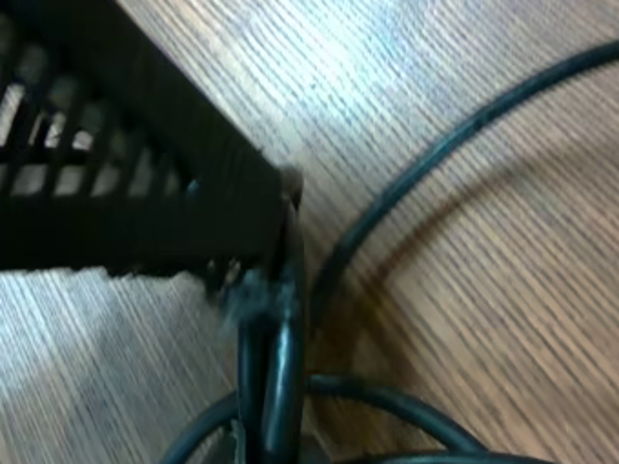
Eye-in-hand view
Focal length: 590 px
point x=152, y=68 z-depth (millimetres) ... 88
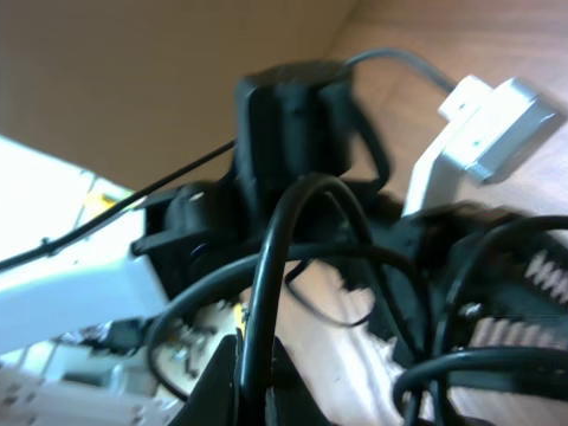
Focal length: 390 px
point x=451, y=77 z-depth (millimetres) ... 476
